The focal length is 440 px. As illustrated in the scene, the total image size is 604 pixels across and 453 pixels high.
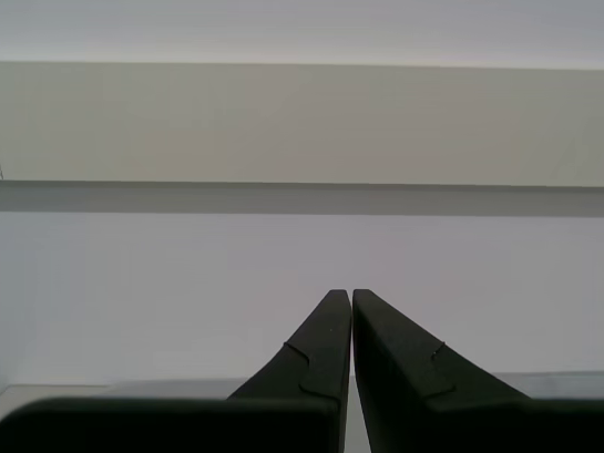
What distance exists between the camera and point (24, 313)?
0.569 meters

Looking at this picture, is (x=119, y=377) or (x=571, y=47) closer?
(x=571, y=47)

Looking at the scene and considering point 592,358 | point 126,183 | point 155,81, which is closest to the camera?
point 155,81

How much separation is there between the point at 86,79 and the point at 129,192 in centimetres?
13.4

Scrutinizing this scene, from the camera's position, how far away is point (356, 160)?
46.1 cm

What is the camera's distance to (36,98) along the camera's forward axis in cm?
44.1

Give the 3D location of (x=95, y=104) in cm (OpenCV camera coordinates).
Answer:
(-20.8, -12.3, 44.3)

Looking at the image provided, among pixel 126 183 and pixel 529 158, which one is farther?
pixel 126 183

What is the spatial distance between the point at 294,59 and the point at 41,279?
0.416 metres

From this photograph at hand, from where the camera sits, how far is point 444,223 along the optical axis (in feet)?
1.736

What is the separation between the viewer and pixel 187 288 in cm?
55.7

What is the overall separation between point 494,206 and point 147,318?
461 millimetres

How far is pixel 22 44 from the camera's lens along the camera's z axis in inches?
18.01

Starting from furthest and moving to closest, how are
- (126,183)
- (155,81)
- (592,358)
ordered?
(592,358)
(126,183)
(155,81)

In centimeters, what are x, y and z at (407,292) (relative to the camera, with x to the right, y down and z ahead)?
(13.5, 8.6, 55.8)

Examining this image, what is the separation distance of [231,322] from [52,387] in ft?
0.892

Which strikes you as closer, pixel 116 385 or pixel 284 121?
pixel 284 121

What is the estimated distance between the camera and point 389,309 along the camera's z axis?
0.299ft

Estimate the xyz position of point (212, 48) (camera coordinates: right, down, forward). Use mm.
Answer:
(-94, -186, 458)

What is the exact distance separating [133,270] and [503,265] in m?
0.468

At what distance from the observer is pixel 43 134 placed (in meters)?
0.453

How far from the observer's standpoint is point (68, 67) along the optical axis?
0.432m

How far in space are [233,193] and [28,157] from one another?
218 millimetres
